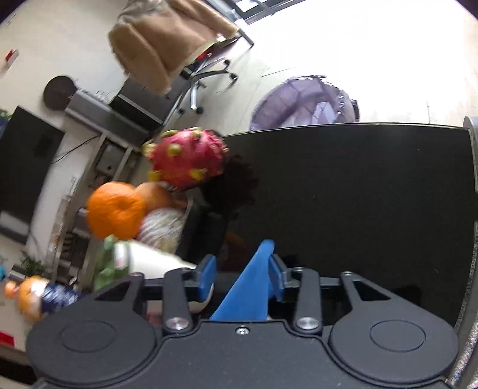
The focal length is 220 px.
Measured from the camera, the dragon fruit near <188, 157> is 0.33 m away.
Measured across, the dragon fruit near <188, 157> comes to 0.13 m.
